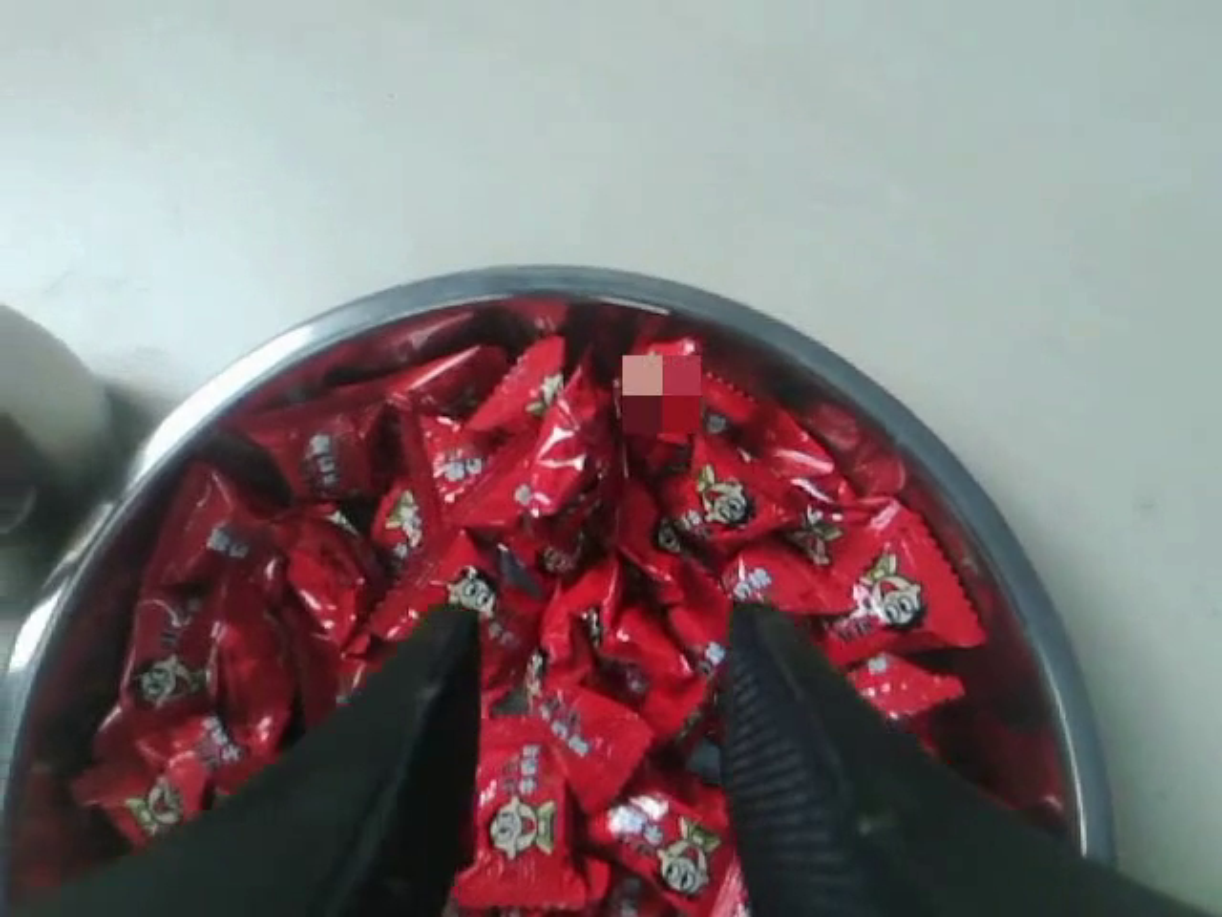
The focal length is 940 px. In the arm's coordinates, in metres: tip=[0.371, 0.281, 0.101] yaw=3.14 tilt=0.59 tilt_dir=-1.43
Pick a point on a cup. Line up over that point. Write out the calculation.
Cup: at (35, 409)
Where the gripper would land: (635, 656)
Error right in the picture ≈ -0.133 m
Error up in the picture ≈ 0.053 m
Picture right, in the arm's axes = (cos(yaw), sin(yaw)) = (cos(3.14), sin(3.14)) = (-1.000, 0.002)
Picture up, in the arm's axes = (-sin(yaw), cos(yaw)) = (-0.002, -1.000)
Move = error right × picture right + error up × picture up = -0.133 × (-1.000, 0.002) + 0.053 × (-0.002, -1.000) = (0.133, -0.053) m
New position = tip + move = (0.371, 0.281) + (0.133, -0.053) = (0.504, 0.228) m
Distance to move = √(0.133² + (-0.053)²) = 0.143 m
Already lined up (within 0.02 m)? 0.143 ≥ 0.02, so no
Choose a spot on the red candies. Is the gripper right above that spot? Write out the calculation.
Red candies: at (556, 461)
Where the gripper would land: (635, 656)
Error right in the picture ≈ -0.017 m
Error up in the picture ≈ 0.042 m
Picture right, in the arm's axes = (cos(yaw), sin(yaw)) = (cos(3.14), sin(3.14)) = (-1.000, 0.002)
Picture up, in the arm's axes = (-sin(yaw), cos(yaw)) = (-0.002, -1.000)
Move = error right × picture right + error up × picture up = -0.017 × (-1.000, 0.002) + 0.042 × (-0.002, -1.000) = (0.017, -0.042) m
New position = tip + move = (0.371, 0.281) + (0.017, -0.042) = (0.388, 0.239) m
Distance to move = √(0.017² + (-0.042)²) = 0.045 m
Lined up (within 0.02 m)? 0.045 ≥ 0.02, so no
